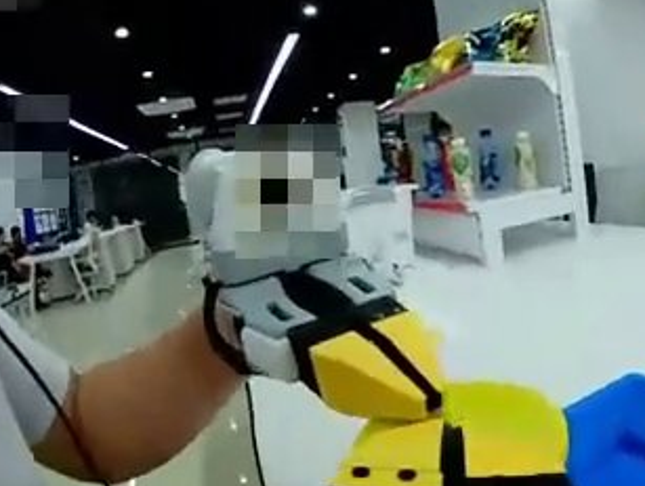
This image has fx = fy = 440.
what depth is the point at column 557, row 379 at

47.8 cm

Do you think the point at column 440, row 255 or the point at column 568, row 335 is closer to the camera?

the point at column 568, row 335

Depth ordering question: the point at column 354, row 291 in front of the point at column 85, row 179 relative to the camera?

yes

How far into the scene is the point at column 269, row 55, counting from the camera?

518.5 cm

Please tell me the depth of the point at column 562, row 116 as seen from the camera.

110.2 cm

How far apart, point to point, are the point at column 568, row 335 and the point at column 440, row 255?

75.4 cm

